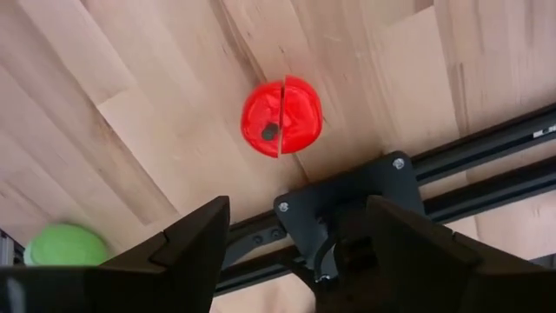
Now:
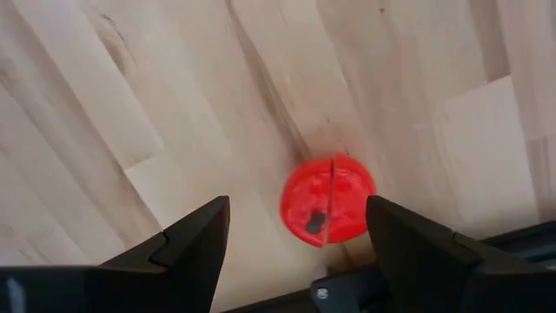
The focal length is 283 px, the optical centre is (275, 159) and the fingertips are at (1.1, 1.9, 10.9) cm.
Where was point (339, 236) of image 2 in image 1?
[291, 146]
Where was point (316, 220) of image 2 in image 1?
[270, 127]
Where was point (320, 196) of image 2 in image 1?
[273, 109]
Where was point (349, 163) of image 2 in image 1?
[298, 83]
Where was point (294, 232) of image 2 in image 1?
[253, 145]
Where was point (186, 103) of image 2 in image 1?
[151, 36]
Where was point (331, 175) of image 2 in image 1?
[282, 92]
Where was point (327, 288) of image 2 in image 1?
[287, 202]
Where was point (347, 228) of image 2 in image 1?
[298, 138]
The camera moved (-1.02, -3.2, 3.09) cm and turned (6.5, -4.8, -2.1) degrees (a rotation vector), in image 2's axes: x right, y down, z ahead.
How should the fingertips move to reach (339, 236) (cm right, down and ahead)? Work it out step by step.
In image 1: (291, 146)
Lens distortion: small
Corrected for the turn = (291, 146) rotated by (-6.5, 4.8, 2.1) degrees = (315, 179)
Shift in y = 179 - 236 = -57 px
Pixels from centre = 179 - 159 = 20 px
Depth = (focal length * move down - pixels from centre * move ahead) / shift = (283 * (-3.2) - 20 * 3.09) / (-57) = (-905.6 - 61.8) / (-57) = -967.4 / (-57) = 17.0 cm
Right of the camera = (x - centre x) * depth / focal length = (339 - 275) * 17.0 / 283 = 3.8 cm
Down from the camera = (y - centre y) * depth / focal length = (236 - 159) * 17.0 / 283 = 4.6 cm
Offset = (right, down, depth) - fingertips = (3.8, 4.6, 17.0) - (1.1, 1.9, 10.9) = (2.7, 2.7, 6.1) cm
If I closed now, would that point be between the fingertips? no
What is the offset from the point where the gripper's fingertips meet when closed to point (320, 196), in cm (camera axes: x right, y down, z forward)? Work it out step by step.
In image 1: (273, 109)
Lens distortion: small
Corrected for the turn = (273, 109) rotated by (-6.5, 4.8, 2.1) degrees = (298, 142)
Shift in y = 142 - 196 = -54 px
Pixels from centre = 142 - 159 = -17 px
Depth = (focal length * move down - pixels from centre * move ahead) / shift = (283 * (-3.2) - (-17) * 3.09) / (-54) = (-905.6 - (-52.53)) / (-54) = -853.07 / (-54) = 15.8 cm
Right of the camera = (x - centre x) * depth / focal length = (320 - 275) * 15.8 / 283 = 2.5 cm
Down from the camera = (y - centre y) * depth / focal length = (196 - 159) * 15.8 / 283 = 2.1 cm
Offset = (right, down, depth) - fingertips = (2.5, 2.1, 15.8) - (1.1, 1.9, 10.9) = (1.4, 0.2, 4.9) cm
If I closed now, would that point be between the fingertips? no
